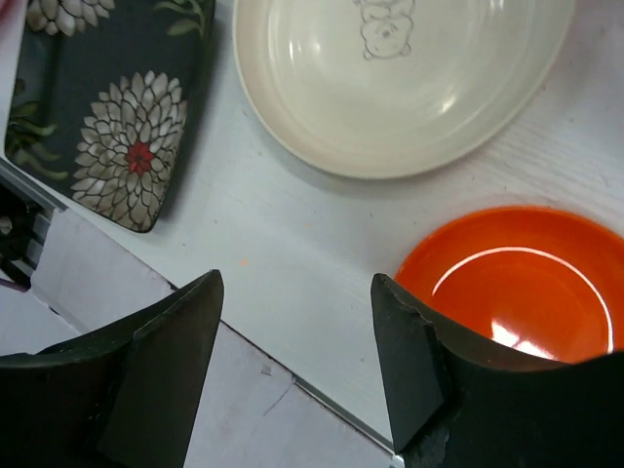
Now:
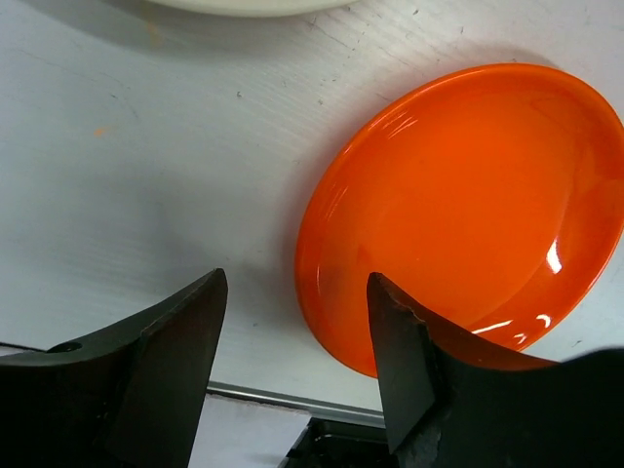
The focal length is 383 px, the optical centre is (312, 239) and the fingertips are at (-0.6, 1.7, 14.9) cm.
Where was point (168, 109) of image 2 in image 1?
[336, 219]
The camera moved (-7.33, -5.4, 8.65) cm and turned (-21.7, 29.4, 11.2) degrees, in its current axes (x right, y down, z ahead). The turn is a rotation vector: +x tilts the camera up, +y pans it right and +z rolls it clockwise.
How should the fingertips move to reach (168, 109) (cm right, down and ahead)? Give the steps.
In image 1: (336, 219)
Lens distortion: small
Corrected for the turn = (336, 219) rotated by (21.7, -29.4, -11.2) degrees = (93, 65)
Shift in x = 93 - 168 = -75 px
Pixels from centre = 93 - 312 = -219 px
Depth = (focal length × move right - pixels from centre × move ahead) / shift = (383 × (-7.33) - (-219) × 8.65) / (-75) = (-2807.39 - (-1894.35)) / (-75) = -913.04 / (-75) = 12.2 cm
Right of the camera = (x - centre x) × depth / focal length = (168 - 312) × 12.2 / 383 = -4.6 cm
Down from the camera = (y - centre y) × depth / focal length = (109 - 239) × 12.2 / 383 = -4.1 cm
From the fingertips = (right, down, depth) - fingertips = (-4.6, -4.1, 12.2) - (-0.6, 1.7, 14.9) = (-4.0, -5.8, -2.7) cm
Between the fingers? no
